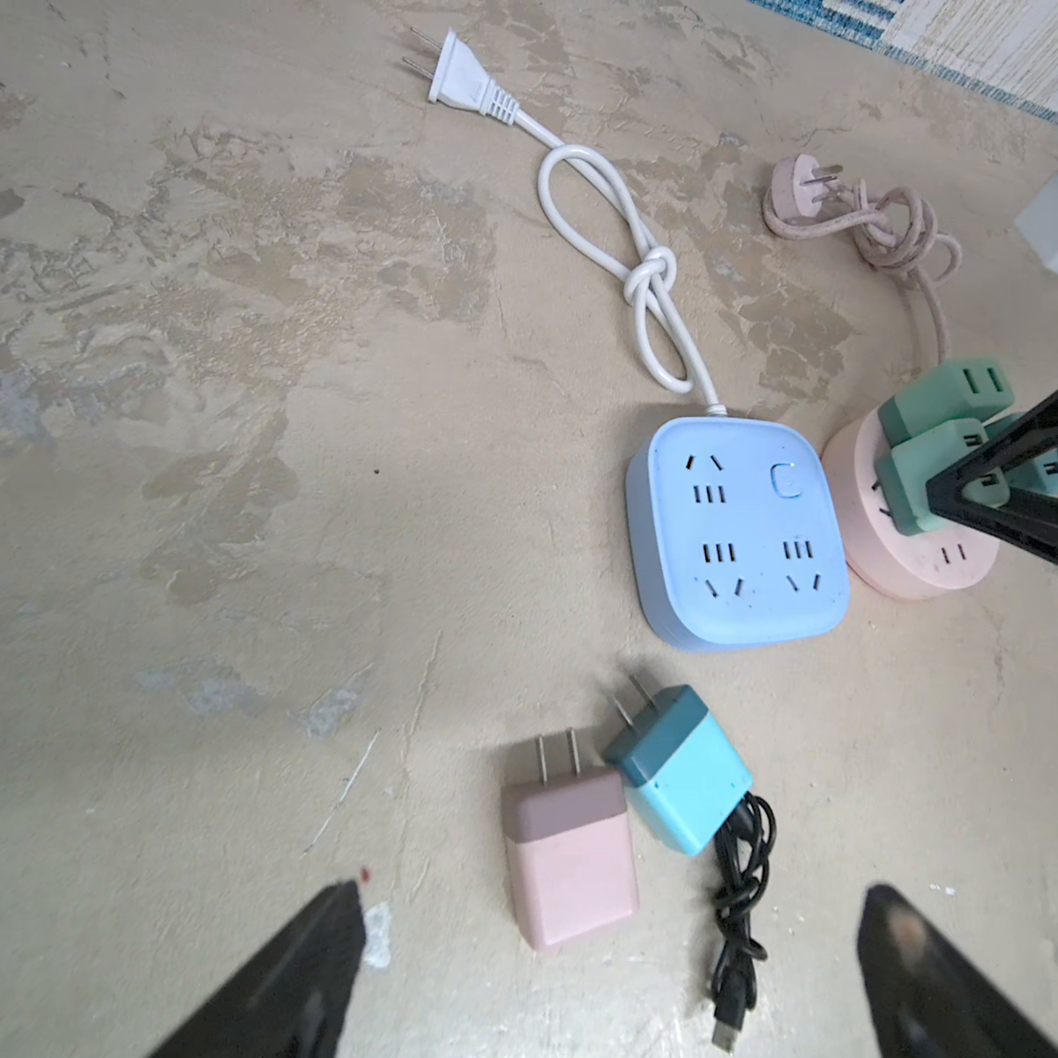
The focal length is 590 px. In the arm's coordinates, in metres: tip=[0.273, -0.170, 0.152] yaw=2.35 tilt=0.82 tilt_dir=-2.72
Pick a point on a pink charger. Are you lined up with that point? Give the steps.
Pink charger: at (566, 821)
Going straight down, the gripper lands at: (472, 766)
Error right in the picture: about 0.028 m
Error up in the picture: about -0.015 m
Picture right, in the arm's axes = (cos(yaw), sin(yaw)) = (cos(2.35), sin(2.35)) = (-0.703, 0.711)
Picture up, in the arm's axes = (-sin(yaw), cos(yaw)) = (-0.711, -0.703)
Move = error right * picture right + error up * picture up = 0.028 * (-0.703, 0.711) + (-0.015) * (-0.711, -0.703) = (-0.009, 0.030) m
New position = tip + move = (0.273, -0.170) + (-0.009, 0.030) = (0.264, -0.140) m
Length of the move = sqrt((-0.009)^2 + 0.030^2) = 0.031 m
Lined up (within 0.02 m)? 0.031 >= 0.02, so no
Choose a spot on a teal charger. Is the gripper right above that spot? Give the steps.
Teal charger: at (677, 762)
Going straight down, the gripper lands at: (472, 766)
Error right in the picture: about 0.072 m
Error up in the picture: about 0.000 m
Picture right, in the arm's axes = (cos(yaw), sin(yaw)) = (cos(2.35), sin(2.35)) = (-0.703, 0.711)
Picture up, in the arm's axes = (-sin(yaw), cos(yaw)) = (-0.711, -0.703)
Move = error right * picture right + error up * picture up = 0.072 * (-0.703, 0.711) + 0.000 * (-0.711, -0.703) = (-0.051, 0.051) m
New position = tip + move = (0.273, -0.170) + (-0.051, 0.051) = (0.222, -0.119) m
Length of the move = sqrt((-0.051)^2 + 0.051^2) = 0.072 m
Lined up (within 0.02 m)? 0.072 >= 0.02, so no
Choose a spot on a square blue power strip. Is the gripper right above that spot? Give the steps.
Square blue power strip: at (742, 578)
Going straight down, the gripper lands at: (472, 766)
Error right in the picture: about 0.106 m
Error up in the picture: about 0.068 m
Picture right, in the arm's axes = (cos(yaw), sin(yaw)) = (cos(2.35), sin(2.35)) = (-0.703, 0.711)
Picture up, in the arm's axes = (-sin(yaw), cos(yaw)) = (-0.711, -0.703)
Move = error right * picture right + error up * picture up = 0.106 * (-0.703, 0.711) + 0.068 * (-0.711, -0.703) = (-0.123, 0.028) m
New position = tip + move = (0.273, -0.170) + (-0.123, 0.028) = (0.150, -0.142) m
Length of the move = sqrt((-0.123)^2 + 0.028^2) = 0.126 m
Lined up (within 0.02 m)? 0.126 >= 0.02, so no
